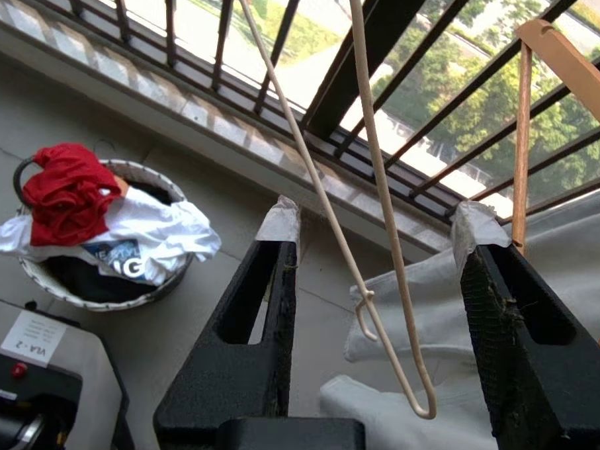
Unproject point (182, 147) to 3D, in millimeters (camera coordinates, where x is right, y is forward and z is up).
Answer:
(-374, 1443, 252)

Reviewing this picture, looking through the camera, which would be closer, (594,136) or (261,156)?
(594,136)

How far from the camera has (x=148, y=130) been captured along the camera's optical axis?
1.440 meters

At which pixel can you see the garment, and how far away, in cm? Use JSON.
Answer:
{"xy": [67, 190], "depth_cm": 96.3}

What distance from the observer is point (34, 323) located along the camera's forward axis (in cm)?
102.7

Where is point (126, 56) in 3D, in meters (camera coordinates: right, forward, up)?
(-0.462, 1.212, 0.453)

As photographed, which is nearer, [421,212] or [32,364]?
[32,364]

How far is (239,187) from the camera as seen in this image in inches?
58.08

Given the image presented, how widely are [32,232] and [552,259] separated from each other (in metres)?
0.994

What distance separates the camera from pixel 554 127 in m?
0.831

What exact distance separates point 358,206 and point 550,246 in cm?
77.2

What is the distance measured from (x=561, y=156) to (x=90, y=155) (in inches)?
41.29

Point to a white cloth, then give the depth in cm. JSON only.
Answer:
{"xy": [163, 229], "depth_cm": 104.2}

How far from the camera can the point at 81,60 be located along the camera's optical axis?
118.5 centimetres

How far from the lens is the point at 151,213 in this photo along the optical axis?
1.057 meters

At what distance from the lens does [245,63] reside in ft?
3.773

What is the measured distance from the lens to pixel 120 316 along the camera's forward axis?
51.43 inches

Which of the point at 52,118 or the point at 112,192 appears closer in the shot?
the point at 112,192

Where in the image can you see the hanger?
[385, 188]

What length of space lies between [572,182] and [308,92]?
0.705 metres
